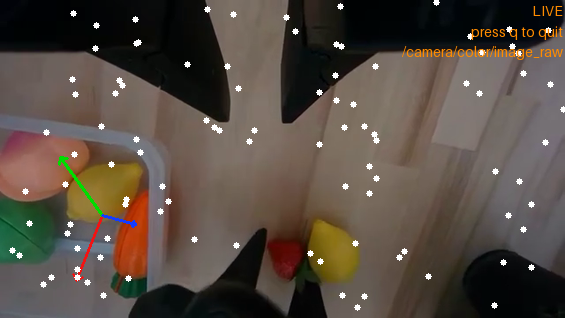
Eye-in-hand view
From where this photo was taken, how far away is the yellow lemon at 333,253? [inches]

9.3 inches

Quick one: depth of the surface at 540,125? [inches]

9.6 inches

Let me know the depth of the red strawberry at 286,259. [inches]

9.9 inches

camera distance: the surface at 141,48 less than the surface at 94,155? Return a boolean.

True

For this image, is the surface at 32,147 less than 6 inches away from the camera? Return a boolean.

False

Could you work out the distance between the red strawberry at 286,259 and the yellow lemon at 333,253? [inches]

1.7 inches

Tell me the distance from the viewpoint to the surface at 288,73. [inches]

3.2 inches

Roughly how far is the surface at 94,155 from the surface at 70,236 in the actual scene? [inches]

3.6 inches

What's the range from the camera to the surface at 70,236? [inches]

10.5 inches

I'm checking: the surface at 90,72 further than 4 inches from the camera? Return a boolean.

True

